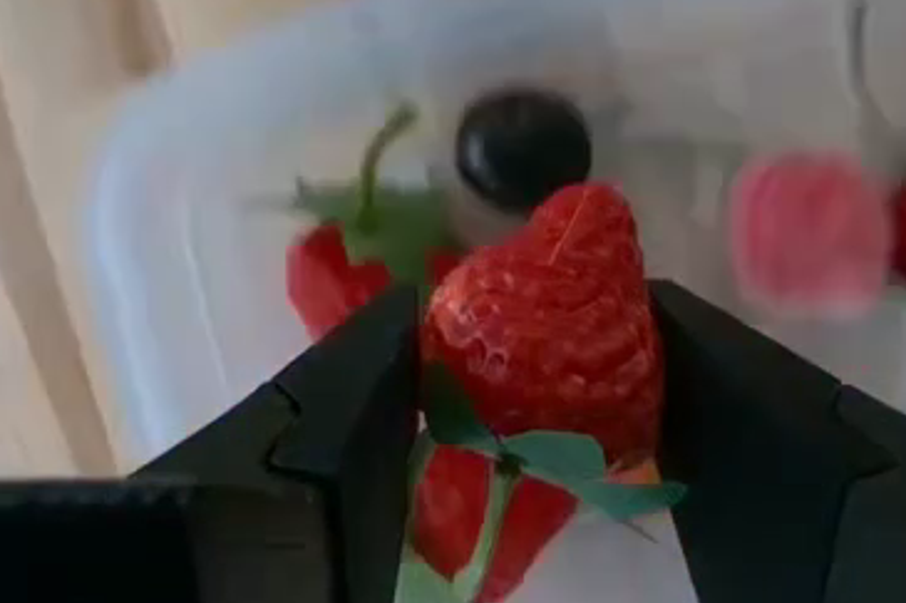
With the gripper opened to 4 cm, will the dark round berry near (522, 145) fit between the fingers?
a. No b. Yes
b. Yes
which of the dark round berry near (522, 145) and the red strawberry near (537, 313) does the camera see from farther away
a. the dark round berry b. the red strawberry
a. the dark round berry
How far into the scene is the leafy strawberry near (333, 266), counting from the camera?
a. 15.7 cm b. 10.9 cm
a. 15.7 cm
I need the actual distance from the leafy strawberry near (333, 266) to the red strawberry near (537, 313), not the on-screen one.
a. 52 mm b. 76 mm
b. 76 mm
